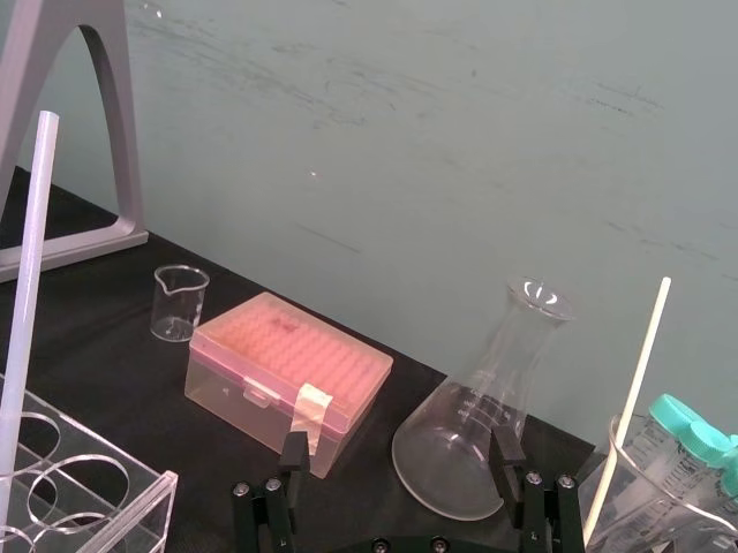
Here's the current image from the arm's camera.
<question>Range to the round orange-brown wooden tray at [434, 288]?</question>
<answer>I'd need a view that shows the round orange-brown wooden tray, and this one doesn't.</answer>
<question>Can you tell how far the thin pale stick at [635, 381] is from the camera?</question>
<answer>roughly 281 mm</answer>
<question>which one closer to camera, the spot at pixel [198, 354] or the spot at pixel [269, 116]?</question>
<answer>the spot at pixel [198, 354]</answer>
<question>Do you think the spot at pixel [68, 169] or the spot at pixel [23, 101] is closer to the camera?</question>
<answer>the spot at pixel [23, 101]</answer>
